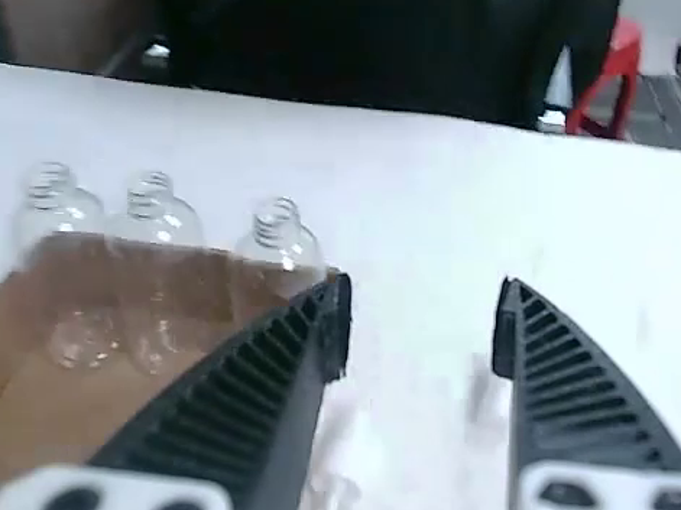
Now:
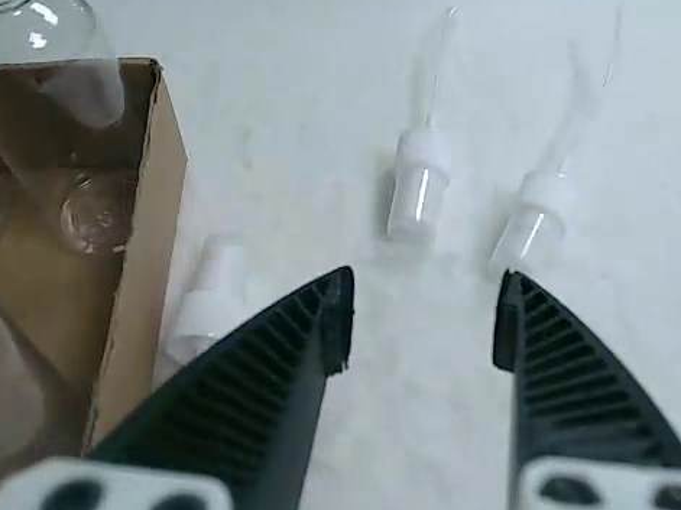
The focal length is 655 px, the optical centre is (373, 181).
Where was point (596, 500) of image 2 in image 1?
on the gripper
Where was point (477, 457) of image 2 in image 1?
out of view
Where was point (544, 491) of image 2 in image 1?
on the gripper
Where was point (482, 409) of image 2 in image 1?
out of view
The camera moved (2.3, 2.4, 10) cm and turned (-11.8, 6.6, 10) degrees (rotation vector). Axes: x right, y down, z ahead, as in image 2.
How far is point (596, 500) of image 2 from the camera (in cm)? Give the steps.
In image 1: it moves with the camera, so can't triangulate
Estimated depth ~ 7.3 cm
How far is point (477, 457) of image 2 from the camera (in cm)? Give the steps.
In image 1: out of view, so can't triangulate
Estimated depth ~ 20.0 cm
